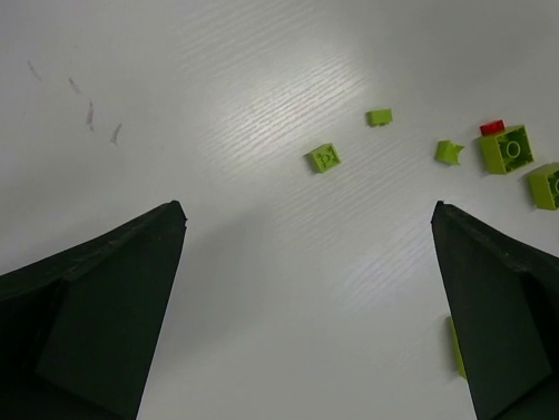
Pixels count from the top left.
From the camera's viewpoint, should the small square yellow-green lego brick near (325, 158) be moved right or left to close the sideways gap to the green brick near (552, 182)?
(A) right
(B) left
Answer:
A
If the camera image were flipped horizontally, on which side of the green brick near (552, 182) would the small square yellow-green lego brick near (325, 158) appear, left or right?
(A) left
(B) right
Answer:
B
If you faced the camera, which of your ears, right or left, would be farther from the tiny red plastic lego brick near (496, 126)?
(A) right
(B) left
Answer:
A
